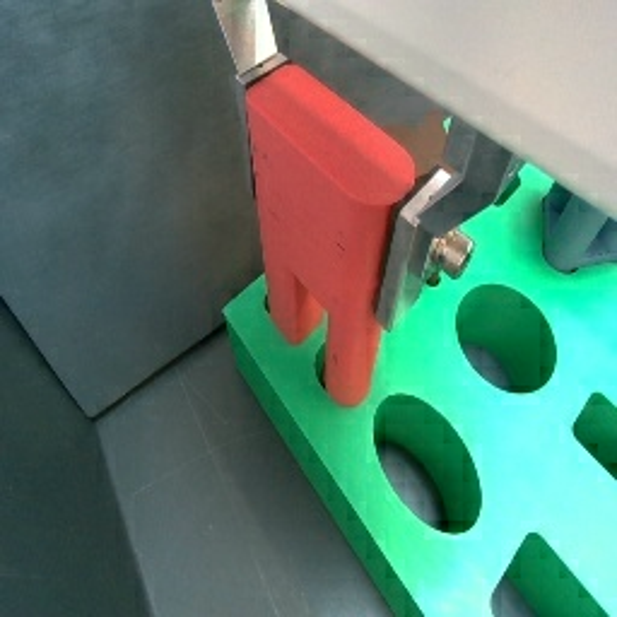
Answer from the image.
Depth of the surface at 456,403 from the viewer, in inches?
7.3 inches

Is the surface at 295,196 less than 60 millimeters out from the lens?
no

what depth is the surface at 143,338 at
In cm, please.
24.1 centimeters

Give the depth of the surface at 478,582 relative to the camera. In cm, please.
15.2 centimeters

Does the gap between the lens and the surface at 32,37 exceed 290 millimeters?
no

